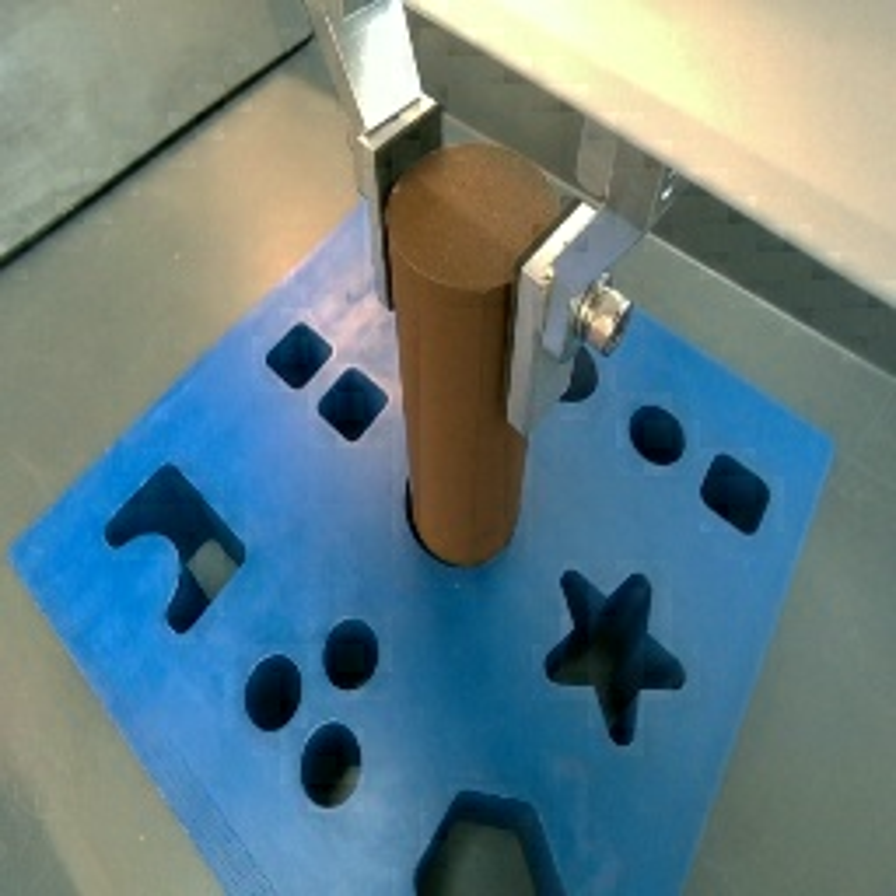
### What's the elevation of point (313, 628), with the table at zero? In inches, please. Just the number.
2.0

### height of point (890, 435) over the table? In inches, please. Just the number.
0.0

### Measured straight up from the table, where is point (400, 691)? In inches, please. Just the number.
2.0

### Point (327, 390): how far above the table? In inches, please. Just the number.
1.9

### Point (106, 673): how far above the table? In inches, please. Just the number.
2.0

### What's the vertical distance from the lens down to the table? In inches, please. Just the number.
9.0

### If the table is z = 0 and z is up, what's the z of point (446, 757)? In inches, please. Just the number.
2.0

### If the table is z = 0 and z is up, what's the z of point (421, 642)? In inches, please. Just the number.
2.0

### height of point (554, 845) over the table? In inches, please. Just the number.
2.0

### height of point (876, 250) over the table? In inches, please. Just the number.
7.3

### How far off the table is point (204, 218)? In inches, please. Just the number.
0.0

